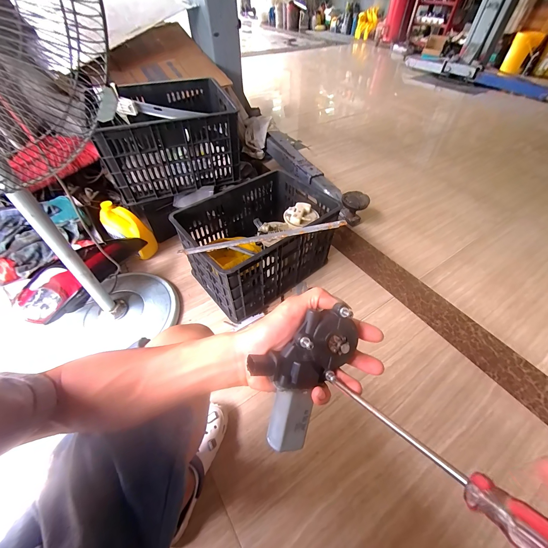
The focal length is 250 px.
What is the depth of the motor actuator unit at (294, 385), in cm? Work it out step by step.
Endpoints: (346, 304), (268, 443)
Real size ≈ 16.3 cm
Size in pixels = √((346 − 268)² + (443 − 304)²) = 159 px
Distance from the camera = focal length × real size / size in pixels = 250 × 16.3 / 159 = 25.6 cm
